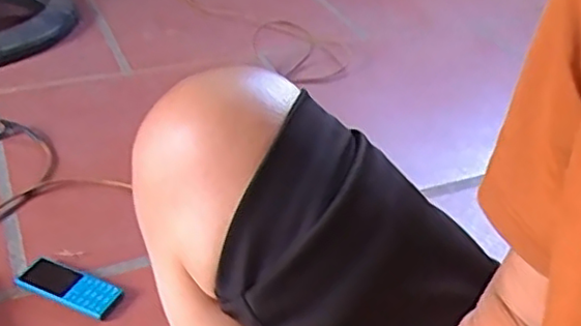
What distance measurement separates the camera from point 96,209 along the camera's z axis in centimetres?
96.0

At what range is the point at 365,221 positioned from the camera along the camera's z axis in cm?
34.4

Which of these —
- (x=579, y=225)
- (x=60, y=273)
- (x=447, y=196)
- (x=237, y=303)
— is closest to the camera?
(x=579, y=225)

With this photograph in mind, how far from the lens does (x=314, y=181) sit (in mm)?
341

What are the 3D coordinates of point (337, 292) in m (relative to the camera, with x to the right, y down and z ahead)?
(0.023, 0.064, 0.334)

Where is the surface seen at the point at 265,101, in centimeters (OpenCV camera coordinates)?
(-1.3, -3.2, 35.7)

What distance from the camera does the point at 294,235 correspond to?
1.094ft

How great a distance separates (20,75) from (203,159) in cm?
105.2

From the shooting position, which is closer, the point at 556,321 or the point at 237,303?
the point at 556,321

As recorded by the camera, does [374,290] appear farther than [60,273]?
No

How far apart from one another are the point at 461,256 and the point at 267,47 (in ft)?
3.171

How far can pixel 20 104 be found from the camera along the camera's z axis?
113.5cm

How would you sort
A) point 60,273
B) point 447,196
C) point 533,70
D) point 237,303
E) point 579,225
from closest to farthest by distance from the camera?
1. point 579,225
2. point 533,70
3. point 237,303
4. point 60,273
5. point 447,196

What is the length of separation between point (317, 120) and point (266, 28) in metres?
0.975

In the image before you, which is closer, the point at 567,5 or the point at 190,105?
the point at 567,5

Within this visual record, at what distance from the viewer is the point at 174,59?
4.539 ft

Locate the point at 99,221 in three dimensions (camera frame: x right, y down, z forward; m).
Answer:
(-0.270, 0.084, 0.945)

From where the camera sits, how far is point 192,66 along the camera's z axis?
1.354m

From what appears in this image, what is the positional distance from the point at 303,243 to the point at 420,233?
0.074 meters

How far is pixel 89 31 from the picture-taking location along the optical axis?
4.757 ft

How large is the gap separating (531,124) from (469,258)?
0.111 m

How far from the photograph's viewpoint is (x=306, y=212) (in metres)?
0.335

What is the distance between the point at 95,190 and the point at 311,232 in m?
0.727
